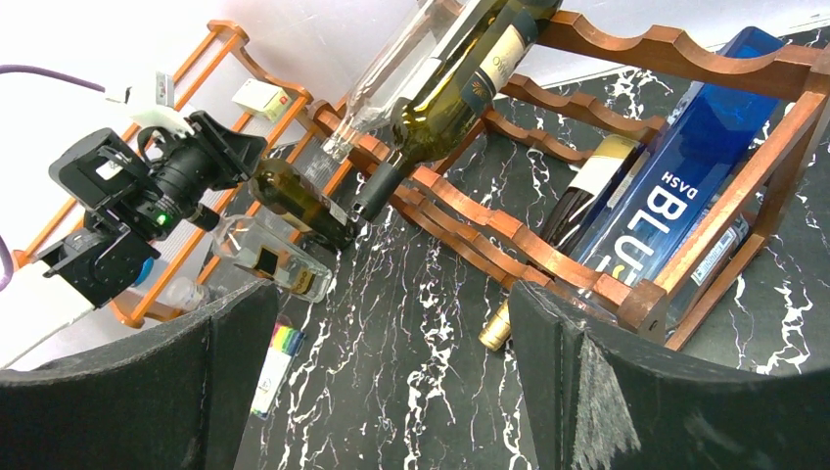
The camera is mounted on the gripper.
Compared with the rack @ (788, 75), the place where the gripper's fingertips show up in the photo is lower.
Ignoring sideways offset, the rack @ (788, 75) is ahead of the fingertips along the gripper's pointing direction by 18.6 centimeters.
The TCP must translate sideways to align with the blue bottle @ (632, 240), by 19.1 centimeters to the right.
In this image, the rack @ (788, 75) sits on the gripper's right.
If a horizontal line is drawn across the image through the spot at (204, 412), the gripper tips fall above it.
